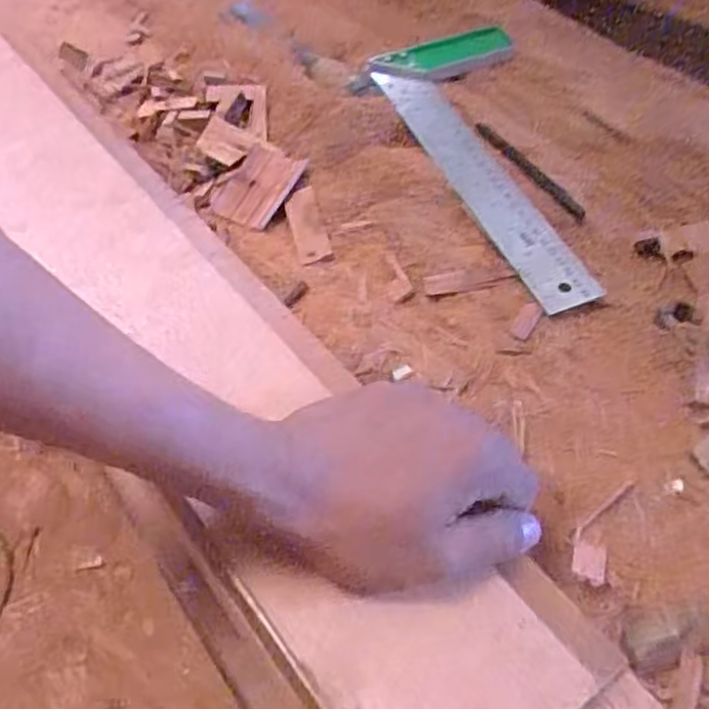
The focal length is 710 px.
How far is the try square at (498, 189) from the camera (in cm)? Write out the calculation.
Endpoints: (445, 37), (549, 316)
Physical size ≈ 22.4 cm
Size in pixels = sqrt((549 - 445)^2 + (316 - 37)^2) = 298 px
Distance = focal length * physical size / size in pixels = 710 * 22.4 / 298 = 53.4 cm
